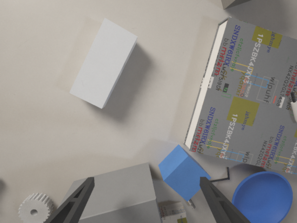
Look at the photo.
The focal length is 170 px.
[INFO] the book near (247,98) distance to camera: 22.1 centimeters
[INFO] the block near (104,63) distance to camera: 19.8 centimeters
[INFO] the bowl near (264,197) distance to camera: 26.9 centimeters
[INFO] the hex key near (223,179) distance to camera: 26.0 centimeters
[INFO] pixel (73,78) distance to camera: 22.1 centimeters
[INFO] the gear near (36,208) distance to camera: 22.7 centimeters
